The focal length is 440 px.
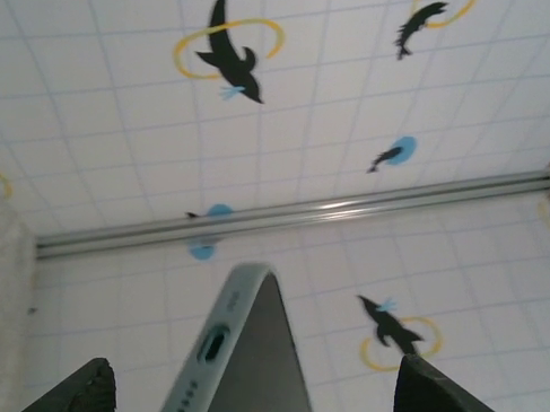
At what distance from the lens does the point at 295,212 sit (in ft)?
2.634

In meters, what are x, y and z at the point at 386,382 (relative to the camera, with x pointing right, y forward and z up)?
(0.171, 0.672, -0.270)

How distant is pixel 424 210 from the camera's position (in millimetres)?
846

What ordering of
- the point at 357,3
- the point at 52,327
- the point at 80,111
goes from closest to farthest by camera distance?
the point at 357,3, the point at 80,111, the point at 52,327

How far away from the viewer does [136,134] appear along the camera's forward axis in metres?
0.596

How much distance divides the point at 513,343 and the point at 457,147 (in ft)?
1.094

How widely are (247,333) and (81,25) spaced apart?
45.1cm

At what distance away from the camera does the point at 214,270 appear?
0.757 m

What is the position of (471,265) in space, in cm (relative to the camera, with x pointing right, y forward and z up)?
(34.6, 79.4, -10.6)

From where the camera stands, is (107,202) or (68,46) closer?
(68,46)

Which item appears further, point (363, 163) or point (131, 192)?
point (363, 163)

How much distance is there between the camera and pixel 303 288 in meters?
0.750

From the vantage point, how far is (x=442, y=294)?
0.761 m

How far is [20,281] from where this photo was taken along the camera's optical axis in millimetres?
611

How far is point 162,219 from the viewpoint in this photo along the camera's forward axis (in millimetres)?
764

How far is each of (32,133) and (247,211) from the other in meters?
0.370

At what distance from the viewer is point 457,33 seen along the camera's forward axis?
22.57 inches

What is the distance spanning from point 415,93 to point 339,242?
11.34 inches

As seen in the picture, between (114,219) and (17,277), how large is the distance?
0.596 feet

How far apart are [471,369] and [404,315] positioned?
0.414ft

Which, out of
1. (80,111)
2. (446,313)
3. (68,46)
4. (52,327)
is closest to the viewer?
(68,46)

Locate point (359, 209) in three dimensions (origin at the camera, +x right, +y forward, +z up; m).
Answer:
(0.153, 0.816, -0.007)

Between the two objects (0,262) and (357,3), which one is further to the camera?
(0,262)
